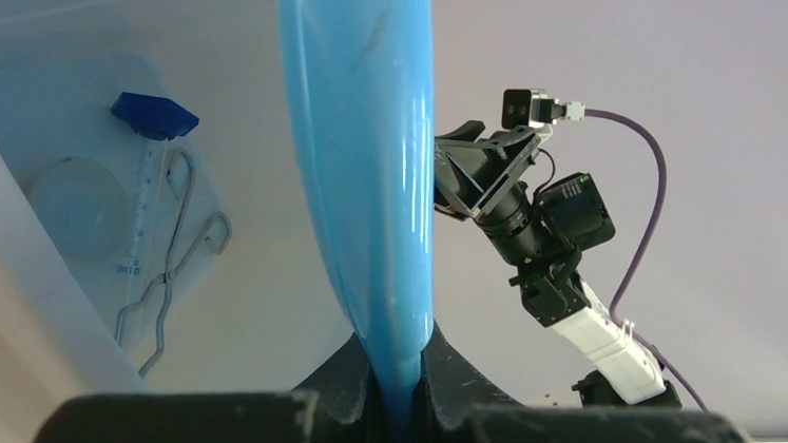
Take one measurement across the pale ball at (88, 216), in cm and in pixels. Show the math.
Physical size ≈ 6.5 cm
Endpoints: (56, 164), (112, 254)
Apparent size = √((112 - 56)² + (254 - 164)²) = 106 px
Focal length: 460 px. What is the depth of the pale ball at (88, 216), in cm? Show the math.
Distance from the camera = focal length · physical size / apparent size = 460 · 6.5 / 106 = 28.2 cm
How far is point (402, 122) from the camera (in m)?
0.084
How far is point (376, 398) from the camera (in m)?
0.073
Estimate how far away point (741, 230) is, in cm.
82.3
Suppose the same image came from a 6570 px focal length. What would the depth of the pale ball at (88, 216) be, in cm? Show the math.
Distance from the camera = focal length · physical size / apparent size = 6570 · 6.5 / 106 = 402.9 cm
